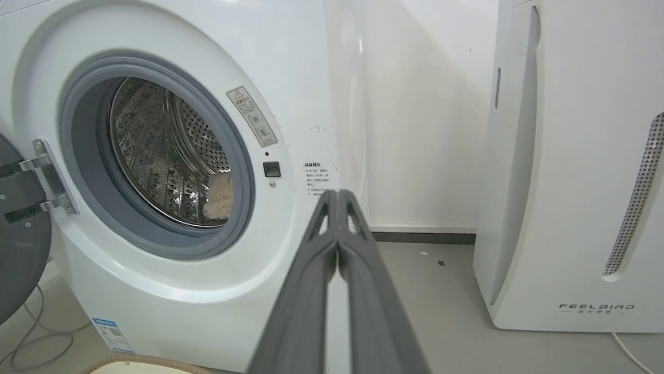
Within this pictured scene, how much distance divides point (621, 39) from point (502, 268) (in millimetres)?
451

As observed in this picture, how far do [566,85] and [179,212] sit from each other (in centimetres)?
74.8

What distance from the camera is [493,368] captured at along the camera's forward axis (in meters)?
0.567

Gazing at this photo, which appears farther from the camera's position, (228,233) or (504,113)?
(504,113)

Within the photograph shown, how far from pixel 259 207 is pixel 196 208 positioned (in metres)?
0.312

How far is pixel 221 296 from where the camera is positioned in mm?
495

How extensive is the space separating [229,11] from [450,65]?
606 millimetres

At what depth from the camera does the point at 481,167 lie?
811mm

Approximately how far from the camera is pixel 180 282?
525 millimetres

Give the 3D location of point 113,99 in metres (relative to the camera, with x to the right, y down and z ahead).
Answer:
(-0.384, -0.154, 0.476)

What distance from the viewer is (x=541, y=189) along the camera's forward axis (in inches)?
18.29

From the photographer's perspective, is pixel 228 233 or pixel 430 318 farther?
pixel 430 318

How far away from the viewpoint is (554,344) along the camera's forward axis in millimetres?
591

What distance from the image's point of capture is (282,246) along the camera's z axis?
43.3 centimetres

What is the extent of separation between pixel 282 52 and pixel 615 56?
0.464 m

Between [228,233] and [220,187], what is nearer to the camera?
[228,233]

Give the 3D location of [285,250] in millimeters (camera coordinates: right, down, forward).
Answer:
(-71, 95, 419)

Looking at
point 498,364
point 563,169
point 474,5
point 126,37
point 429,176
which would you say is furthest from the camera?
point 429,176

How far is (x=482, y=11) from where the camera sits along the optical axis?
651 millimetres

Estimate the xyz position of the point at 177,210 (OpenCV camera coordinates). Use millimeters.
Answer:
(-344, 51, 617)

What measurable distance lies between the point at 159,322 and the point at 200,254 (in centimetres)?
21.7

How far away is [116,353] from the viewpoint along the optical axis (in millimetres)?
686

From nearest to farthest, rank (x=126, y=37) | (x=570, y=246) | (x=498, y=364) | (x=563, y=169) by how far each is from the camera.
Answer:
(x=126, y=37) < (x=563, y=169) < (x=570, y=246) < (x=498, y=364)
